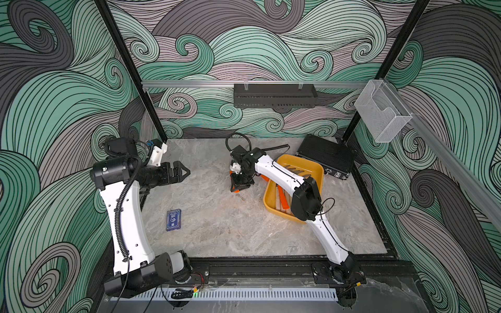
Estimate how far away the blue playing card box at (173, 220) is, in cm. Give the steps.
Real span ≈ 9.0 cm
Edge pixels: (173, 210), (173, 230)
Apparent span = 230 − 210 = 20 px
Focal length ≈ 190 px
Depth = focal length × real span ÷ apparent span = 190 × 9.0 ÷ 20 = 85.5 cm
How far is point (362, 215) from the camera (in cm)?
90.9
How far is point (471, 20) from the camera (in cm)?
57.5
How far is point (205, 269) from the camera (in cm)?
76.3
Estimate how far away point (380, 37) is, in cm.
81.9
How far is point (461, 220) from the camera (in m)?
0.60
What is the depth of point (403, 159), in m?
0.83
